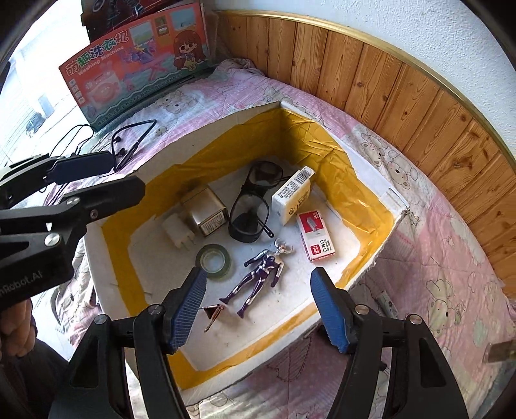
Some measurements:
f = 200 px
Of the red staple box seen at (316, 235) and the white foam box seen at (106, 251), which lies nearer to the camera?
Looks like the white foam box.
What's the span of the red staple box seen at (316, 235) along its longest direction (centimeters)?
Approximately 7.0 cm.
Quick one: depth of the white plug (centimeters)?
Somewhere near 26.4 cm.
